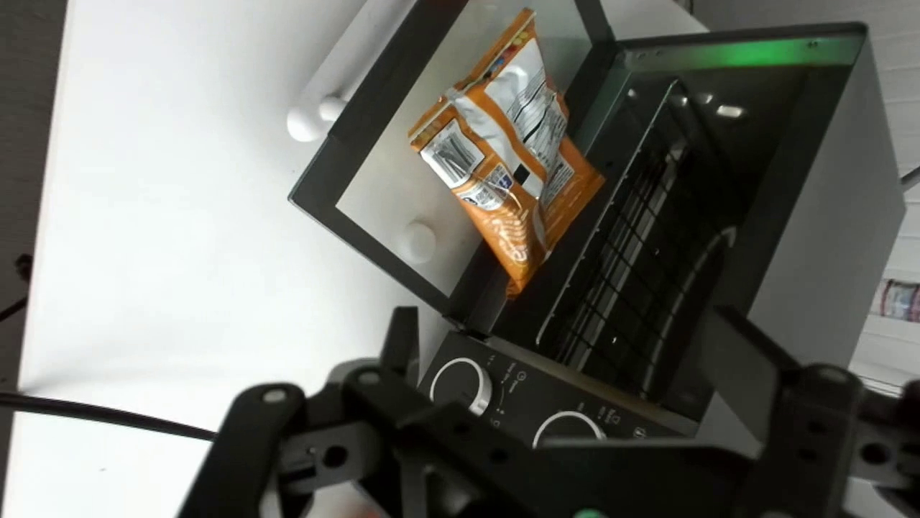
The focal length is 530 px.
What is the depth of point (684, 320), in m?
0.551
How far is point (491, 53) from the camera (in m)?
0.335
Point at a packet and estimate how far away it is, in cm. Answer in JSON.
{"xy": [490, 139], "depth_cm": 32.4}
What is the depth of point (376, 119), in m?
0.293
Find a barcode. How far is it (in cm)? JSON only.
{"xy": [451, 153], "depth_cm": 31.0}
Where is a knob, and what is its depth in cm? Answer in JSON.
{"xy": [461, 383], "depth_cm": 35.1}
